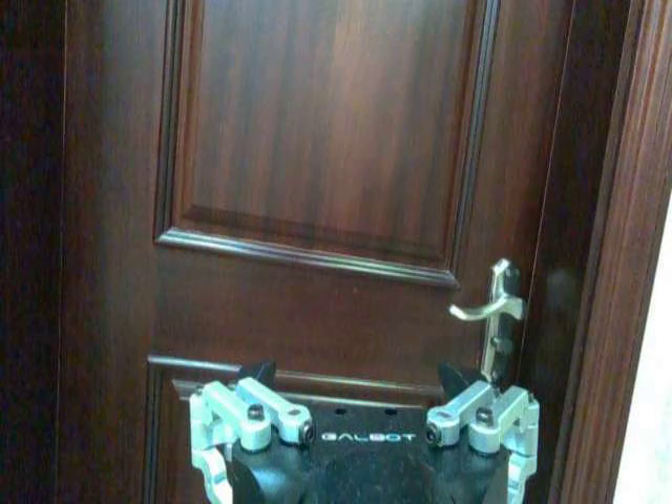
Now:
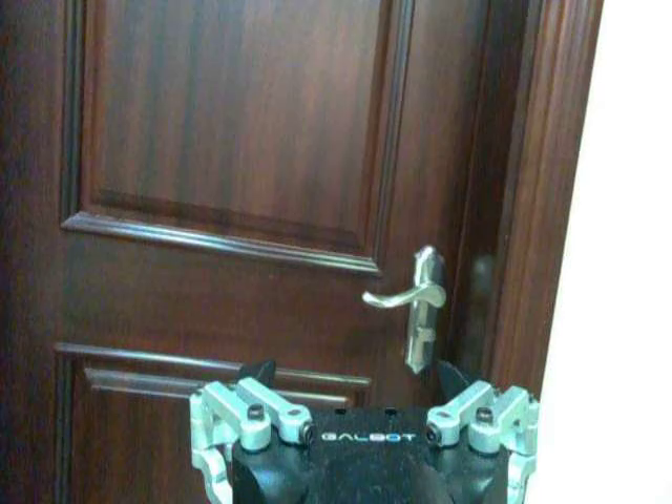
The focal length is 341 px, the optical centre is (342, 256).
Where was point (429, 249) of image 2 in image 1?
[505, 262]
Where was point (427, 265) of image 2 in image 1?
[503, 277]
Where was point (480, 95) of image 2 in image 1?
[558, 113]
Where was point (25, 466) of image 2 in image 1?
[117, 473]
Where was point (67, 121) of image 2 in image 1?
[163, 139]
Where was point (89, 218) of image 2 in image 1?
[182, 234]
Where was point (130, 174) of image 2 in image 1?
[221, 190]
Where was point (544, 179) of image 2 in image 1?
[636, 198]
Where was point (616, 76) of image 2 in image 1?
out of view
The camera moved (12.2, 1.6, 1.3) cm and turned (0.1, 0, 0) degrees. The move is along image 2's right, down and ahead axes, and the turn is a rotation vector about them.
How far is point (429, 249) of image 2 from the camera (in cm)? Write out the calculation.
Same point in image 1: (505, 262)
Lens distortion: small
Corrected for the turn = (505, 262) rotated by (-0.1, 0, 0) degrees = (505, 263)
Shift in x = 505 - 429 = 76 px
Pixels from centre = 505 - 342 = 163 px
Depth = (focal length * move right - pixels from centre * move ahead) / shift = (341 * 12.2 - 163 * 1.3) / 76 = (4160.2 - 211.9) / 76 = 3948.3 / 76 = 52.0 cm
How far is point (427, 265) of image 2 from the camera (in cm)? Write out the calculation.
Same point in image 1: (503, 277)
Lens distortion: small
Corrected for the turn = (503, 277) rotated by (-0.1, 0, 0) degrees = (503, 278)
Shift in x = 503 - 427 = 76 px
Pixels from centre = 503 - 342 = 161 px
Depth = (focal length * move right - pixels from centre * move ahead) / shift = (341 * 12.2 - 161 * 1.3) / 76 = (4160.2 - 209.3) / 76 = 3950.9 / 76 = 52.0 cm
